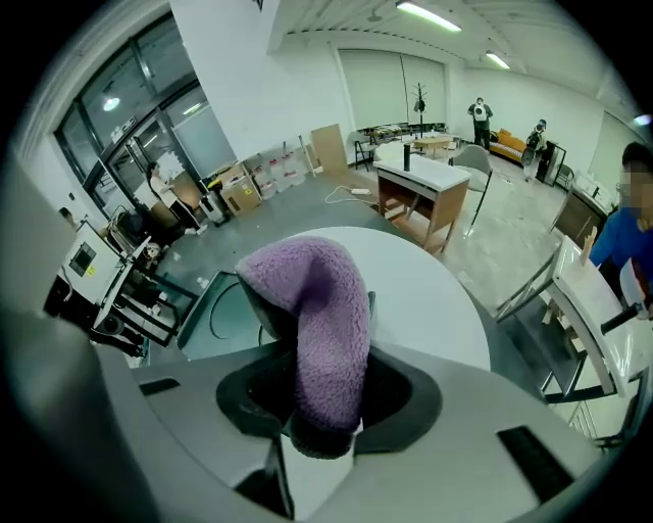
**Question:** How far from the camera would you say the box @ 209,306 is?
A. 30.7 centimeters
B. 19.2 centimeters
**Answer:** B.

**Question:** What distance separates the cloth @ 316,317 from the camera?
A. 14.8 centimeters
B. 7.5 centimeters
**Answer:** B.

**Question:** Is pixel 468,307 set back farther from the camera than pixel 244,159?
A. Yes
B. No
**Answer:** B.

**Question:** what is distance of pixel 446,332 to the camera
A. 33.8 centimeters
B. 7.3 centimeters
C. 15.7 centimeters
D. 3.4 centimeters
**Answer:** C.

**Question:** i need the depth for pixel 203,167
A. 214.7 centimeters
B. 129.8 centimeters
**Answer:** A.

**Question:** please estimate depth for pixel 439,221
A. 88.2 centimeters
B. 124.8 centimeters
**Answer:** A.

